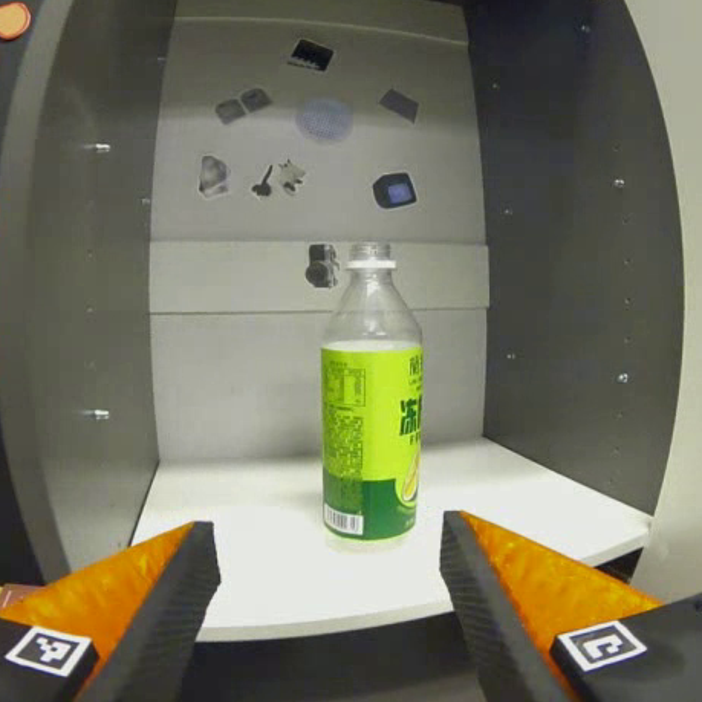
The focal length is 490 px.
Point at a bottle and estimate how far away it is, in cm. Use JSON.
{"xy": [372, 338], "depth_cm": 27.1}
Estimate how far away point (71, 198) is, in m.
0.206
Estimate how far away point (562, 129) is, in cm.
37.0
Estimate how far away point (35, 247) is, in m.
0.165
